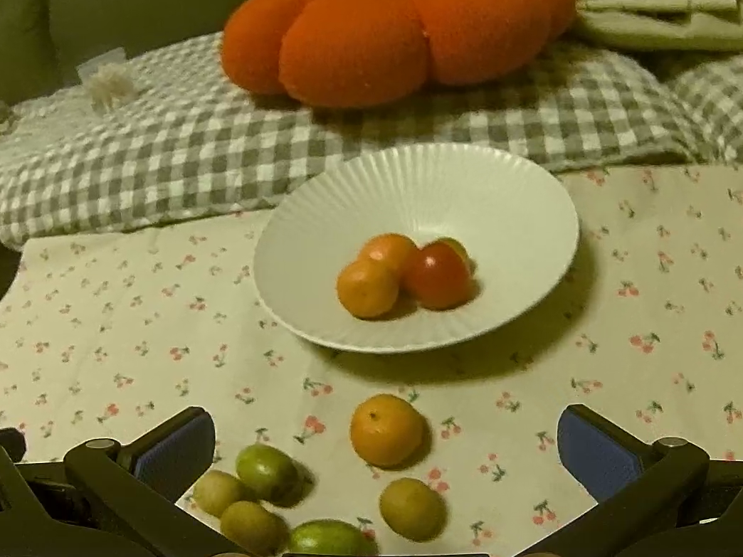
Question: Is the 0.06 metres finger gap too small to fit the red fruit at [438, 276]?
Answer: no

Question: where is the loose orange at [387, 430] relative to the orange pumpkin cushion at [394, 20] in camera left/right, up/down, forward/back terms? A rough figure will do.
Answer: 0.01 metres to the left, 0.28 metres down, 0.14 metres back

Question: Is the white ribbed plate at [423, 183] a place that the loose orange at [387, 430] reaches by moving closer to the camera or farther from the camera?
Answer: farther

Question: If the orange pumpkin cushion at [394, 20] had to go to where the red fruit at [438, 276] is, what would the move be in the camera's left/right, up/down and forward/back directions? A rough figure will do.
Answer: 0.02 metres to the right, 0.21 metres down, 0.09 metres back

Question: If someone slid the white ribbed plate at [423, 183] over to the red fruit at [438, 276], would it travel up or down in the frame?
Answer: down

